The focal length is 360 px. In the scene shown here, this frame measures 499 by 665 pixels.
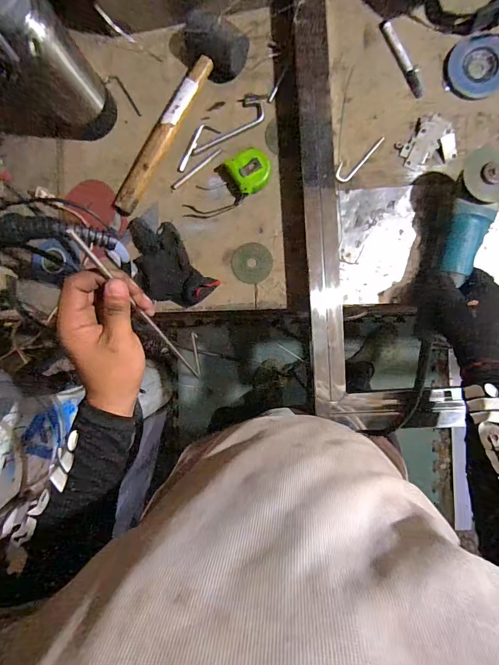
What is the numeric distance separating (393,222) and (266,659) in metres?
0.588

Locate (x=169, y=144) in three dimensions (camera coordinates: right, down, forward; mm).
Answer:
(-132, -308, 595)

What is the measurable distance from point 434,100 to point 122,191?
0.521m

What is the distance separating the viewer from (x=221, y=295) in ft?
2.043

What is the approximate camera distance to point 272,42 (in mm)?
593

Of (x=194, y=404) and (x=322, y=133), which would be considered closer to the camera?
(x=322, y=133)

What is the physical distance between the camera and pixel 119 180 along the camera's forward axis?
62.9 cm

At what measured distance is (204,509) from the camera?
0.833 ft

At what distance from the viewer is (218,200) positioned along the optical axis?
2.052 ft

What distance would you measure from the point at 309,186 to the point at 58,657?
57.2 cm

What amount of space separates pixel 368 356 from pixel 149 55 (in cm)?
107.1

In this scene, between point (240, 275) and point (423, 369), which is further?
point (240, 275)

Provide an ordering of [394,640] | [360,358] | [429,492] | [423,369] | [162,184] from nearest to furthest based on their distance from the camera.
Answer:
[394,640] → [423,369] → [162,184] → [429,492] → [360,358]

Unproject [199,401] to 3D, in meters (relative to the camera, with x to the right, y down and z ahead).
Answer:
(-0.198, 0.271, 1.399)

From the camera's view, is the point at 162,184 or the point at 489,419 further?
the point at 162,184

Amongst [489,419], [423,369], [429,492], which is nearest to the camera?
[489,419]

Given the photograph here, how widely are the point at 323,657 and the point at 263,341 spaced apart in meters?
1.218

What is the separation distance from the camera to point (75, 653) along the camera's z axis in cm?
16.4

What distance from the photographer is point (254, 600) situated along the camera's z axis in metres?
0.179

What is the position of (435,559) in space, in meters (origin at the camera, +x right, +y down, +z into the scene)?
(0.107, 0.132, 0.205)

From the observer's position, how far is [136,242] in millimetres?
619

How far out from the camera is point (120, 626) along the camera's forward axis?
0.170 metres

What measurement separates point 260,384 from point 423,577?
1178mm
